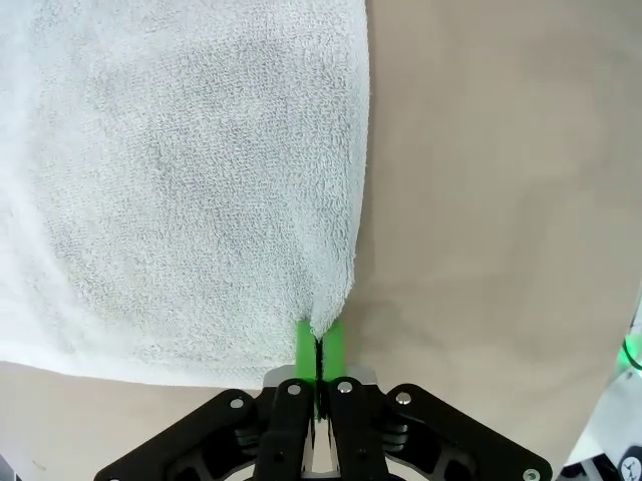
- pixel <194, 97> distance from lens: 12.8 centimeters.
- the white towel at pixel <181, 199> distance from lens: 14.2 centimeters.
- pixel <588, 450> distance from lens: 36.0 centimeters.
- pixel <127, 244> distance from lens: 15.1 centimeters.
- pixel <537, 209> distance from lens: 13.6 centimeters.
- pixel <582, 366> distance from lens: 16.4 centimeters.
